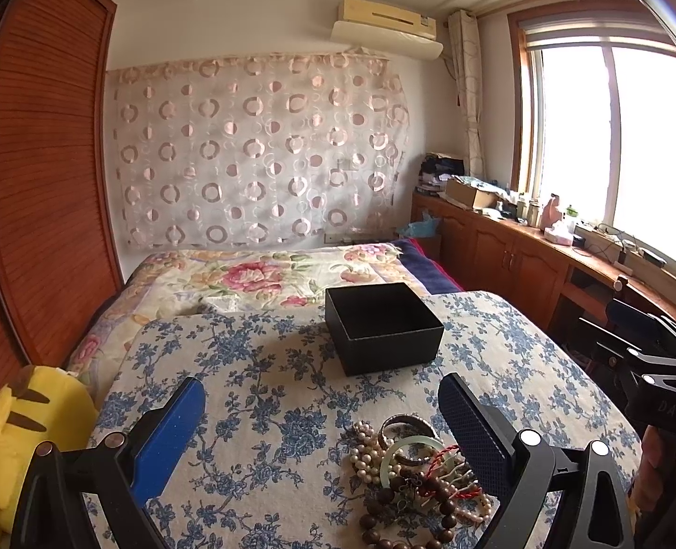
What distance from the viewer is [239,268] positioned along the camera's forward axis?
1.31 metres

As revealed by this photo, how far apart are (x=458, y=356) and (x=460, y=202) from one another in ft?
5.66

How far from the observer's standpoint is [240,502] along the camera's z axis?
179mm

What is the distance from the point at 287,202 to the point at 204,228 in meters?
0.66

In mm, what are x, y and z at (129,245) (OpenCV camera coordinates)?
(-1626, -265, 1846)

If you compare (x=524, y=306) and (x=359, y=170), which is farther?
(x=359, y=170)

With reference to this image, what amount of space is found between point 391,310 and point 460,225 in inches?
63.76

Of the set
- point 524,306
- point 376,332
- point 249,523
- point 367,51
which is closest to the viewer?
point 249,523

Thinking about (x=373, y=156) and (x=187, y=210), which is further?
(x=373, y=156)

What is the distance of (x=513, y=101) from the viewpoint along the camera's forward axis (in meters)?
1.54

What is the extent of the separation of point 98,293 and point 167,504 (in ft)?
3.68

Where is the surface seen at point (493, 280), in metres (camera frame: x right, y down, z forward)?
(0.932, 0.024, 1.567)

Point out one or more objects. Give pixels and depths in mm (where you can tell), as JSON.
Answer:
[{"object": "floral quilt", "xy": [252, 272], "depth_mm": 1272}, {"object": "empty black box", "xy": [383, 331]}, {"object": "blue-flowered cloth", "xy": [252, 447], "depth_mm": 235}, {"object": "yellow plush toy", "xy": [16, 447]}, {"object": "wooden wardrobe", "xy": [40, 187]}]

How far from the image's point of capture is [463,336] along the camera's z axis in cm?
41.8

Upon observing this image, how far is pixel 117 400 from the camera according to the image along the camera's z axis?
0.830 feet

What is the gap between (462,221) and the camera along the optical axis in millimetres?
1811

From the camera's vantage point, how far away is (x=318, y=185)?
213.2cm

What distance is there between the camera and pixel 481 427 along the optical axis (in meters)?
0.07
